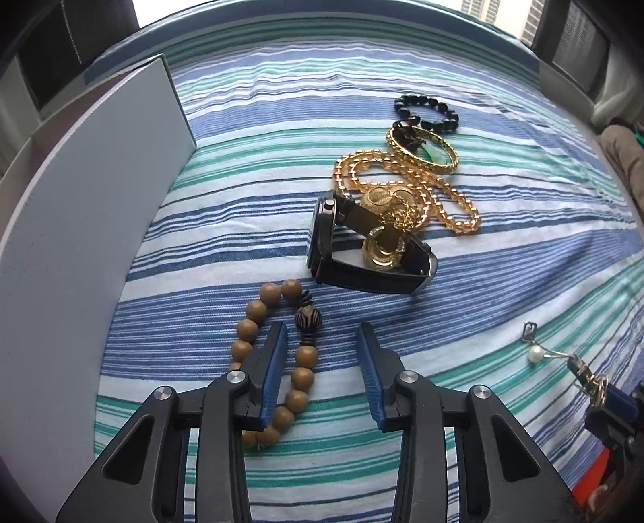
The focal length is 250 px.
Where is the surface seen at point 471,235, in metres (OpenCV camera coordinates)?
(0.108, -0.021, 0.153)

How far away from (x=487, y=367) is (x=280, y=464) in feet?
0.42

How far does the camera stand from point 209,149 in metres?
0.19

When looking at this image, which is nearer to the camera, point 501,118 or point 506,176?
point 506,176

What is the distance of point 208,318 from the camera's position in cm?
12.9

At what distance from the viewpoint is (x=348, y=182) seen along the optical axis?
0.17 metres

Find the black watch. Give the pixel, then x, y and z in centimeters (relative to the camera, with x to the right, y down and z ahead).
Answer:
(353, 248), at (2.0, -1.0, 14.7)

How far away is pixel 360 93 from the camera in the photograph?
229 millimetres

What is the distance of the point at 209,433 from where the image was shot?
0.173 feet

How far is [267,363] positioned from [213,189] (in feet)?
0.45

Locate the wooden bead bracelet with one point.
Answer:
(306, 357)

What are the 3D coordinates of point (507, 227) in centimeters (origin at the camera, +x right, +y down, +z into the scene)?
(15.1, -3.1, 15.7)

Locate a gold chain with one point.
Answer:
(405, 188)

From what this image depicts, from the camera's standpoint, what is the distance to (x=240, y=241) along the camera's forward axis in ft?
0.49

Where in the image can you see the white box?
(88, 224)

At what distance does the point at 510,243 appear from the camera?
15.1 centimetres

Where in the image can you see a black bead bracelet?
(427,112)

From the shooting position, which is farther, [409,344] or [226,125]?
[226,125]

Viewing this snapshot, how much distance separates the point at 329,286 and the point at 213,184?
118mm

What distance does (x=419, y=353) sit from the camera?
0.12 meters

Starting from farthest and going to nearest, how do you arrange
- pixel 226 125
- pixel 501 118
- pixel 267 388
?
1. pixel 501 118
2. pixel 226 125
3. pixel 267 388

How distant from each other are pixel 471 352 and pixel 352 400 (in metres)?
0.07

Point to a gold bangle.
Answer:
(423,149)
